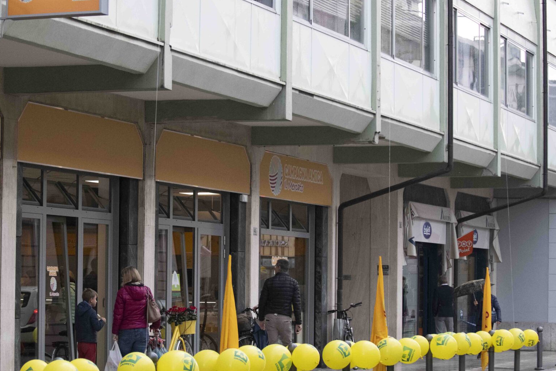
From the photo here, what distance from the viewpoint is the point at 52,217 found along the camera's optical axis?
51.3ft

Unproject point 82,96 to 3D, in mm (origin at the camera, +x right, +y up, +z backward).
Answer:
(-2635, 1201, -15564)

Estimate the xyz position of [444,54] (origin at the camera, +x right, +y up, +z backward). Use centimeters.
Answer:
(330, 261, -2331)

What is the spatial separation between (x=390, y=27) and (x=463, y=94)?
3842mm

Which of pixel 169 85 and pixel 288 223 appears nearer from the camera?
pixel 169 85

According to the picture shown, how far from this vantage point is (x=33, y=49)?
12.7 meters

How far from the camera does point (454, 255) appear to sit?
2826 cm

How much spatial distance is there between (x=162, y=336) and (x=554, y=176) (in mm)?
15735

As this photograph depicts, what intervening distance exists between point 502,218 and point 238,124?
1480 centimetres

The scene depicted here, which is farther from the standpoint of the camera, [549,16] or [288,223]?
[549,16]

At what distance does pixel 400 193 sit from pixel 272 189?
5025 millimetres

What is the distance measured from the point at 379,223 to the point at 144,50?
40.3ft

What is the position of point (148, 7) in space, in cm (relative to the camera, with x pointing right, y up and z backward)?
(-154, 213, -1378)

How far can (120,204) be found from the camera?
16869 millimetres

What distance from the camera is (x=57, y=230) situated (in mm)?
15746

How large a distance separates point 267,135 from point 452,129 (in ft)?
15.8

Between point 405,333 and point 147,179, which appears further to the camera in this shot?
point 405,333

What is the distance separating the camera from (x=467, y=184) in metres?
28.2

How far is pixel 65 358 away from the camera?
15930 millimetres

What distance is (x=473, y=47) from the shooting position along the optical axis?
25.8 metres

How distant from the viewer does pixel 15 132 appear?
47.3 feet

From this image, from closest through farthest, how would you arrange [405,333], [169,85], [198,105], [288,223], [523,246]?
[169,85], [198,105], [288,223], [405,333], [523,246]

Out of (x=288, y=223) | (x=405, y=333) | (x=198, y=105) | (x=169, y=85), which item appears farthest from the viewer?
(x=405, y=333)
